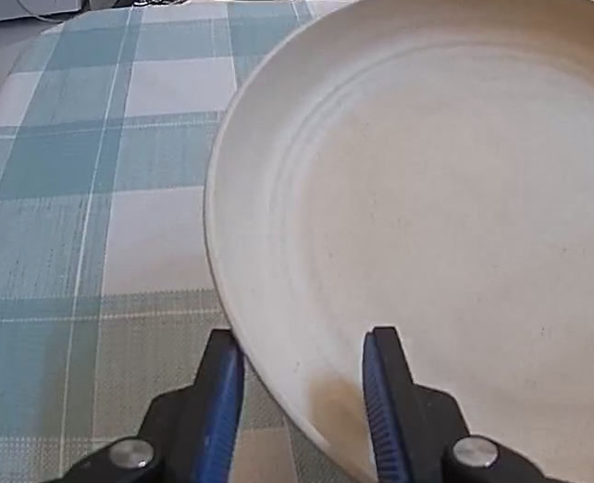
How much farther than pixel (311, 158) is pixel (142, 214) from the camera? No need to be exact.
5 inches

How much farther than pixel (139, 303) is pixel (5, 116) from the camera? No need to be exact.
4 inches

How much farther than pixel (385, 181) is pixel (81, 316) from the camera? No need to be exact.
3 inches

